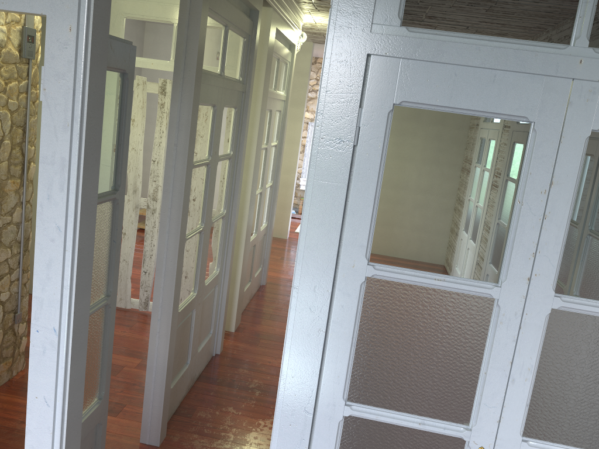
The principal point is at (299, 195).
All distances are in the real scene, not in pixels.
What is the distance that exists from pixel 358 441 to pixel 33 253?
416cm

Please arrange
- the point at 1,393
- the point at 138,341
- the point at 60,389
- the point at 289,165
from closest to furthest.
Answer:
the point at 60,389 → the point at 1,393 → the point at 138,341 → the point at 289,165

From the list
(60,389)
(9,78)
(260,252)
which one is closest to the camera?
(60,389)

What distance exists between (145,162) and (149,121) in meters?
0.65

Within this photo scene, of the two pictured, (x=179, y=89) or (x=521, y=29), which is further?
(x=179, y=89)

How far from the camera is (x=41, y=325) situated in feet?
5.29

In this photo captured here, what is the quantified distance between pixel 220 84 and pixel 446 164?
2.08m

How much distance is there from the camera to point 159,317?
2870 millimetres

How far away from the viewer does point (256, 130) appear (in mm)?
4306

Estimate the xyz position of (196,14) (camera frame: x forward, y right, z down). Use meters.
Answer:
(2.60, -0.52, -0.91)

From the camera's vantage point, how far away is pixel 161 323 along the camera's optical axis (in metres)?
2.88

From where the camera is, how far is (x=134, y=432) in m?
3.08

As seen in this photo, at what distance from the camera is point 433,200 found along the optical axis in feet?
4.63

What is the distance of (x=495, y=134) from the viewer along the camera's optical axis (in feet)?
4.48

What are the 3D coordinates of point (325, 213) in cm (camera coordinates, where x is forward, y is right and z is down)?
(143, 7, 5)

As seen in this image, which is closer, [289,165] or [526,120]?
[526,120]

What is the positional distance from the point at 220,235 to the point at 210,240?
366cm

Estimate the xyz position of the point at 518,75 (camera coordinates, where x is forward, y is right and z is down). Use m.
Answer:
(1.32, 0.56, -0.31)

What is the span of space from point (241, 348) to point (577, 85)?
3582 mm

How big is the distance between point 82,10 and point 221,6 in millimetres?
1627

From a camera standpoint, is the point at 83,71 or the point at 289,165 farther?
the point at 289,165

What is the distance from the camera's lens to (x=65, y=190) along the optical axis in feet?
5.03

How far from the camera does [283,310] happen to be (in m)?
5.25
